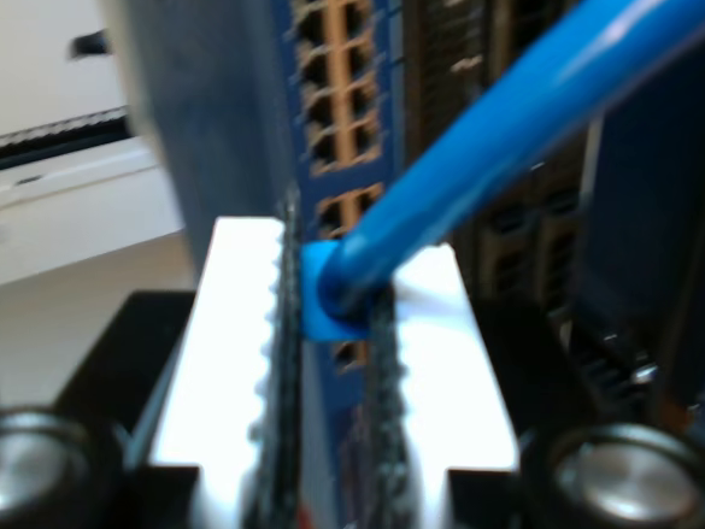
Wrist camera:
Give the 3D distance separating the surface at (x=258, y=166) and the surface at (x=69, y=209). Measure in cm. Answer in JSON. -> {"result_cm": 274.3}
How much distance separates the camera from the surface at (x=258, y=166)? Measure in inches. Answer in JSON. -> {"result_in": 11.0}
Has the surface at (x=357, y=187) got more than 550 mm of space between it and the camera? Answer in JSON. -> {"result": false}
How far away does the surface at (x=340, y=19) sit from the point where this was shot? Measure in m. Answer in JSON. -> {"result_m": 0.232}
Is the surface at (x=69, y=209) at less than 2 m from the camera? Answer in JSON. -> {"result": false}
